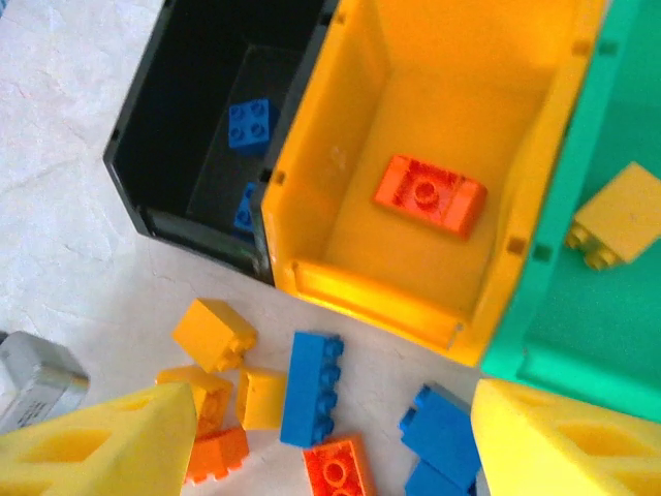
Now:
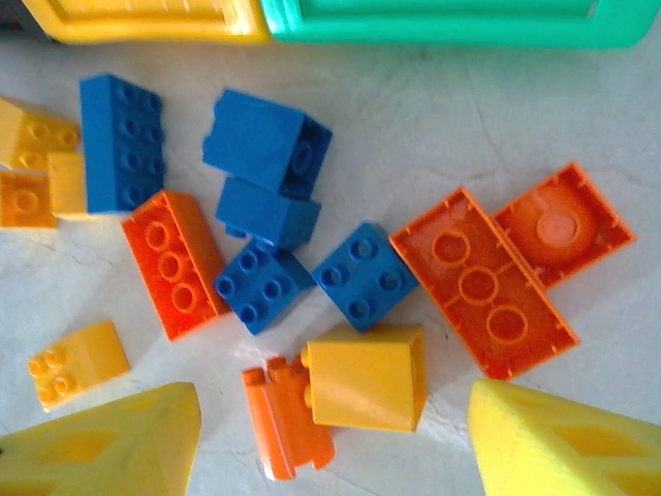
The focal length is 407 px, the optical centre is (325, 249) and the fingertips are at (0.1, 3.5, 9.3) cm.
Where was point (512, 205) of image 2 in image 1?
out of view
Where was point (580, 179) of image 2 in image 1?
out of view
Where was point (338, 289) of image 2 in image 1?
out of view
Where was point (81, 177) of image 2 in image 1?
[276, 404]
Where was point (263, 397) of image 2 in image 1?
out of view
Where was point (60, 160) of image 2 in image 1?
[258, 383]
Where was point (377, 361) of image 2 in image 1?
out of view
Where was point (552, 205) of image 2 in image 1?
out of view
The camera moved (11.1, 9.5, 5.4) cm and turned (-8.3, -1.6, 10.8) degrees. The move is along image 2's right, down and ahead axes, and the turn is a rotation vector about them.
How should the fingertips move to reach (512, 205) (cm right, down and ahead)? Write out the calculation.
Same point in image 1: out of view, so can't triangulate
Estimated depth ≈ 13.7 cm
Right of the camera = (x - centre x) · depth / focal length = (512 - 325) · 13.7 / 407 = 6.3 cm
Down from the camera = (y - centre y) · depth / focal length = (205 - 249) · 13.7 / 407 = -1.5 cm
Offset = (right, down, depth) - fingertips = (6.3, -1.5, 13.7) - (0.1, 3.5, 9.3) = (6.2, -5.0, 4.4) cm
Would closing now pinch that exact spot? no
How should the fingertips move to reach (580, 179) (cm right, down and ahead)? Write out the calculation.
Same point in image 1: out of view, so can't triangulate
Estimated depth ≈ 12.9 cm
Right of the camera = (x - centre x) · depth / focal length = (580 - 325) · 12.9 / 407 = 8.1 cm
Down from the camera = (y - centre y) · depth / focal length = (179 - 249) · 12.9 / 407 = -2.2 cm
Offset = (right, down, depth) - fingertips = (8.1, -2.2, 12.9) - (0.1, 3.5, 9.3) = (8.0, -5.7, 3.6) cm
Would closing now pinch that exact spot? no
